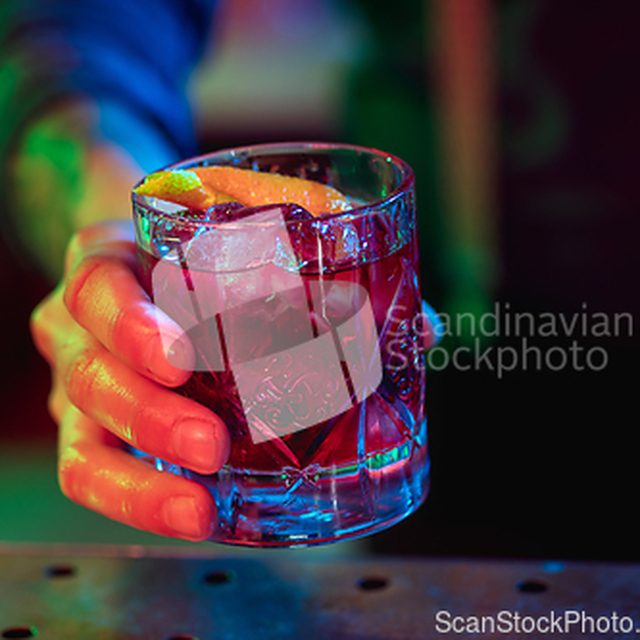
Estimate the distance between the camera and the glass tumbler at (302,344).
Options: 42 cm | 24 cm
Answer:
42 cm
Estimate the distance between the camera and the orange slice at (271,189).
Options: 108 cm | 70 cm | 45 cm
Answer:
45 cm
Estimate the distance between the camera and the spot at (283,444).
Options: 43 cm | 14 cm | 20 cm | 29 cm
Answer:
43 cm
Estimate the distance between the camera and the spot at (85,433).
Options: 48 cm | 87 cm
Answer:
48 cm
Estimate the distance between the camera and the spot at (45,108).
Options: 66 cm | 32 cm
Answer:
66 cm
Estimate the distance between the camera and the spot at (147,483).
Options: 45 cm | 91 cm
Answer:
45 cm
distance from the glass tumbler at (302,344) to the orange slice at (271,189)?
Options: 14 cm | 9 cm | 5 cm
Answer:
5 cm
